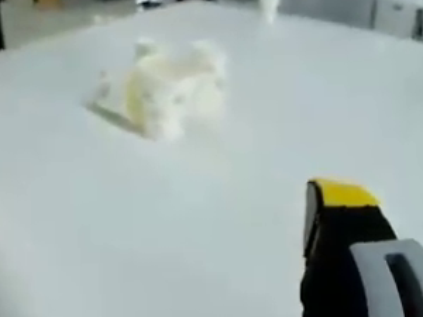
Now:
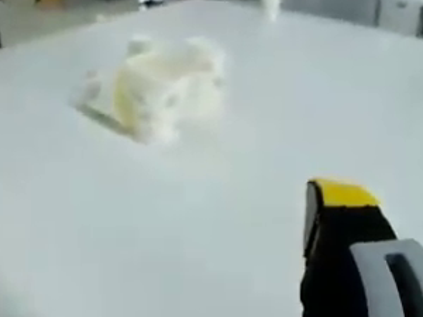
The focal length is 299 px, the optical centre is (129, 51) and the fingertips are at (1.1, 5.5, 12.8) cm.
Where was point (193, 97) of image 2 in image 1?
[197, 98]
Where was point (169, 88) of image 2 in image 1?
[174, 89]
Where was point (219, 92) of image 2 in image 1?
[220, 93]
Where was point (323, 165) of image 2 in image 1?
[323, 166]
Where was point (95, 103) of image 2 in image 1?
[104, 102]
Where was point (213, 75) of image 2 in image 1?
[215, 76]
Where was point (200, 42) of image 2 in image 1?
[204, 46]
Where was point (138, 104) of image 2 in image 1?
[147, 103]
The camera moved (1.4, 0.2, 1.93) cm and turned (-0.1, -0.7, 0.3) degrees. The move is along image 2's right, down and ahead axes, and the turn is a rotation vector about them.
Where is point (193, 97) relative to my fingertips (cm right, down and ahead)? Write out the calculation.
In image 1: (197, 98)
Lens distortion: small
Corrected for the turn = (197, 98) rotated by (0.1, 0.7, -0.3) degrees = (201, 97)
Disparity in x = 201 - 193 = 8 px, too small to triangulate
Depth by eye ~ 35.6 cm
Right of the camera ~ 7.8 cm
Down from the camera ~ 5.7 cm
Offset = (right, down, depth) - fingertips = (7.8, 5.7, 35.6) - (1.1, 5.5, 12.8) = (6.7, 0.2, 22.8) cm
Between the fingers? no
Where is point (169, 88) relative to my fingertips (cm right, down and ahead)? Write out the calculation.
In image 1: (174, 89)
Lens distortion: small
Corrected for the turn = (174, 89) rotated by (0.1, 0.7, -0.3) degrees = (178, 88)
Disparity in x = 178 - 169 = 9 px, too small to triangulate
Depth by eye ~ 27.8 cm
Right of the camera = (x - centre x) * depth / focal length = (169 - 129) * 27.8 / 299 = 3.7 cm
Down from the camera = (y - centre y) * depth / focal length = (88 - 51) * 27.8 / 299 = 3.4 cm
Offset = (right, down, depth) - fingertips = (3.7, 3.4, 27.8) - (1.1, 5.5, 12.8) = (2.6, -2.1, 15.0) cm
Between the fingers? no
